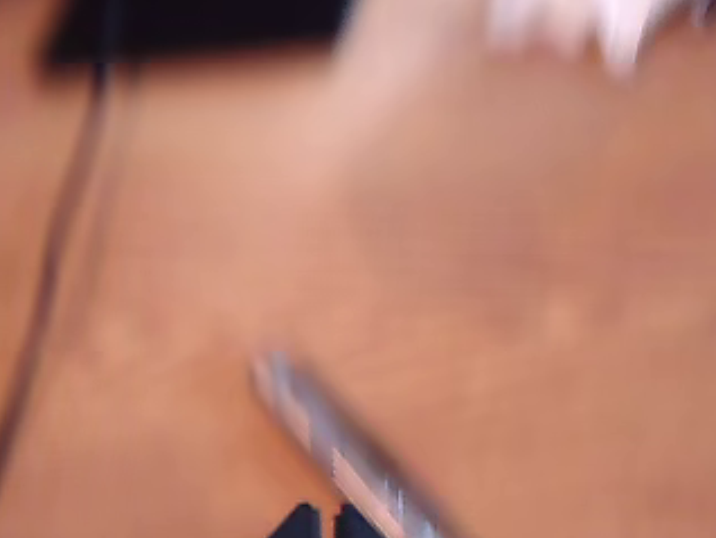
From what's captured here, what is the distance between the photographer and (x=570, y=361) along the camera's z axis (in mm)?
316

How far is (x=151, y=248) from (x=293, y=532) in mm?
320

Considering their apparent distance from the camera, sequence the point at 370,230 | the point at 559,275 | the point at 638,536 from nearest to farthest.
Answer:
the point at 638,536
the point at 559,275
the point at 370,230

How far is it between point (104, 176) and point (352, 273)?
0.502ft

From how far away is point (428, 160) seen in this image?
382mm

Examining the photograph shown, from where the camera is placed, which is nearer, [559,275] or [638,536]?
[638,536]

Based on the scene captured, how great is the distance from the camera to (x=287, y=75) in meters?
0.442

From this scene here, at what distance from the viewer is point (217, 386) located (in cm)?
37.4

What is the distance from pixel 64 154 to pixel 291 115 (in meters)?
0.127

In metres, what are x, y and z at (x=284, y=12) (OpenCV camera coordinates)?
(-0.032, -0.113, 0.454)

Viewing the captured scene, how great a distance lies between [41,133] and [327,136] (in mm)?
171

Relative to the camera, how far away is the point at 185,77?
47.4 cm

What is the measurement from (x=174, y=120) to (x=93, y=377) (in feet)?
0.414

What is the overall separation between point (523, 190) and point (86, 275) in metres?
0.194

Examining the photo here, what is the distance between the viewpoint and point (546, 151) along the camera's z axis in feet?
1.180

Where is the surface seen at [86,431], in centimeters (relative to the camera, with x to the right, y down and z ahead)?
(-10.6, 6.3, 39.3)

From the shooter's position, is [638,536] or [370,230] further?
[370,230]

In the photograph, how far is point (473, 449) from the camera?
1.036ft

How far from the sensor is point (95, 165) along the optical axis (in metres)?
0.471

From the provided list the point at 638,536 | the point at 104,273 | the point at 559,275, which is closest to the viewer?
the point at 638,536

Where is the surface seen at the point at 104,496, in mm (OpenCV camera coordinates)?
(-94, 85, 373)

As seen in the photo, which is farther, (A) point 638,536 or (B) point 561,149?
(B) point 561,149

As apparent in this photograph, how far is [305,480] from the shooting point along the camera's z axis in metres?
0.337
